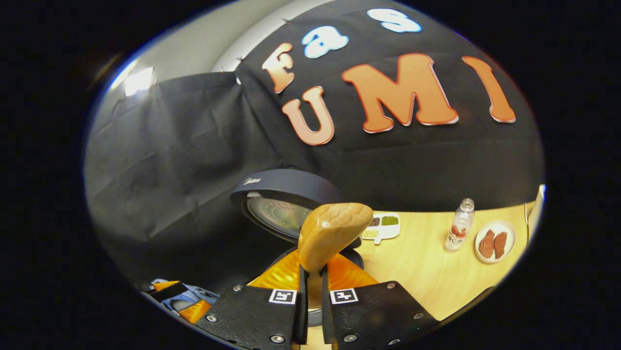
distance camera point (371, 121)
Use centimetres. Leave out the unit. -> 49.5
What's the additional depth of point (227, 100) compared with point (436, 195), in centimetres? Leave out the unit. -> 34.1
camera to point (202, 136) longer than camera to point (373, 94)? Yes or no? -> yes
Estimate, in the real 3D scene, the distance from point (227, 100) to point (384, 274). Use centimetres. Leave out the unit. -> 126.5
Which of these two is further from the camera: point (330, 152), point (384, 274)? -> point (330, 152)
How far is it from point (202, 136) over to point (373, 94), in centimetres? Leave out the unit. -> 90.1
